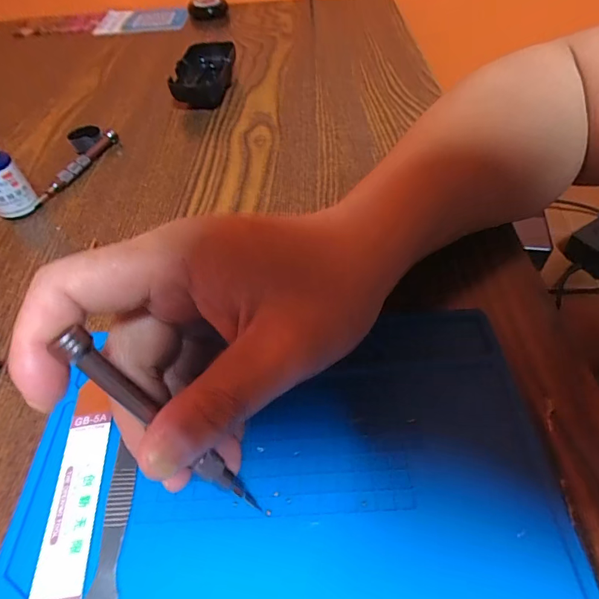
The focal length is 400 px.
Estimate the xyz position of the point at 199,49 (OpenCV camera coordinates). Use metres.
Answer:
(-0.112, -0.281, 0.453)

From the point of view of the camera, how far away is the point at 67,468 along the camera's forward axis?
0.597ft

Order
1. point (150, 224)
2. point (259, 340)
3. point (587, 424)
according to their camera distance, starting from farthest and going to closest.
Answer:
point (150, 224) → point (587, 424) → point (259, 340)

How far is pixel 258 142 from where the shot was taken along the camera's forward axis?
365 millimetres

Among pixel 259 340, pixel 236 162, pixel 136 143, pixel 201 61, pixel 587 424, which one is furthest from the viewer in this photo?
pixel 201 61

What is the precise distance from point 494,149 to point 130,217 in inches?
9.87

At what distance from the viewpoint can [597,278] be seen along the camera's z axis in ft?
2.07

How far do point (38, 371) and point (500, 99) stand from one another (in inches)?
10.53

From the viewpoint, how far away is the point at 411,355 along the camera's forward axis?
21.0 cm

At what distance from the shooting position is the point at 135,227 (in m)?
0.30

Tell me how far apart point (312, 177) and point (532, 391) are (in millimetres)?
217

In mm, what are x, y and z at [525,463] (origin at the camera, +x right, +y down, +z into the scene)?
(99, 72, 176)

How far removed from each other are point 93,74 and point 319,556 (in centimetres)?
56.0

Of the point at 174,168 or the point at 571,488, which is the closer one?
the point at 571,488

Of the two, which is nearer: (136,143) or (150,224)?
(150,224)

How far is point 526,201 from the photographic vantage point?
9.97 inches

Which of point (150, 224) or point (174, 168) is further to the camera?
point (174, 168)

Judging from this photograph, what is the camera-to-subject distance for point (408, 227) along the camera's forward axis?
7.35 inches

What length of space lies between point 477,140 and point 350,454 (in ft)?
0.59

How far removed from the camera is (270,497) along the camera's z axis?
0.567 feet

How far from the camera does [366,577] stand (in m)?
0.15

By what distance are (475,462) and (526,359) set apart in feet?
0.21

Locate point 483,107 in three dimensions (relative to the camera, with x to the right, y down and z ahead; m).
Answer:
(0.107, -0.111, 0.233)
